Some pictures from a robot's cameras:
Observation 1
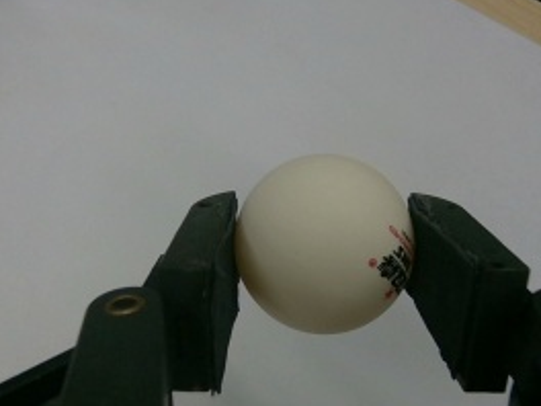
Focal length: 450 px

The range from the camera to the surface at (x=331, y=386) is 0.174m.
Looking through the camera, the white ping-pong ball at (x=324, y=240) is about 0.079m away.
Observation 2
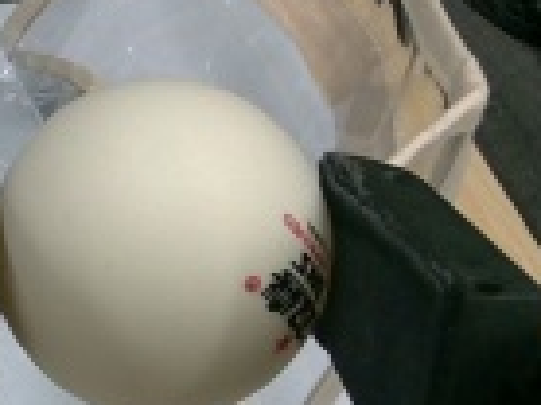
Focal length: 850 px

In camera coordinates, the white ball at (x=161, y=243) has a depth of 0.082m.
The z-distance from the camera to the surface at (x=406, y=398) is 0.082m.
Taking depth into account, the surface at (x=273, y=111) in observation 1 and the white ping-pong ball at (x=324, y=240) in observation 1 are 0.174m apart.
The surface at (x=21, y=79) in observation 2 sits 0.394m from the camera.
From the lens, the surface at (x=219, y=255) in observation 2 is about 0.083m away.
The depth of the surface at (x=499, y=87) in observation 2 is 1.526m.
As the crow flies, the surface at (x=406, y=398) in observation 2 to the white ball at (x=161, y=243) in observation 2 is 0.026m.
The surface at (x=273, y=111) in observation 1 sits 0.244m from the camera.
